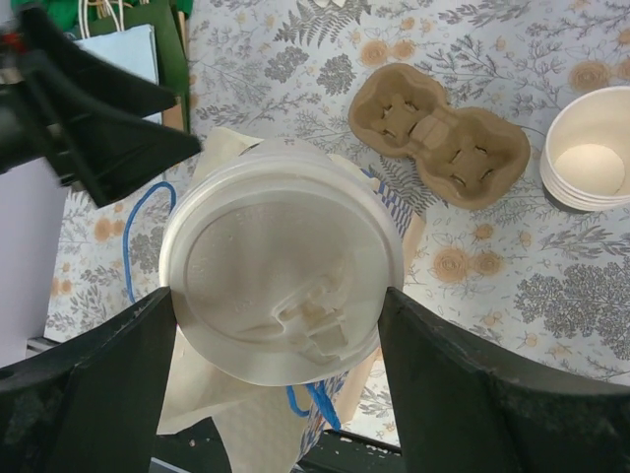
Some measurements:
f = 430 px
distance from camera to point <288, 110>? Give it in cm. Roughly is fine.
66cm.

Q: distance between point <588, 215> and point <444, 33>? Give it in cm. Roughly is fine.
29cm.

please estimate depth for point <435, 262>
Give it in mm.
554mm.

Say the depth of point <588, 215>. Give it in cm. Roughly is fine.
50cm.

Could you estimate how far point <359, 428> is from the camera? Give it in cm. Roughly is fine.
56cm.

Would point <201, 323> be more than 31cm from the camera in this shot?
No.

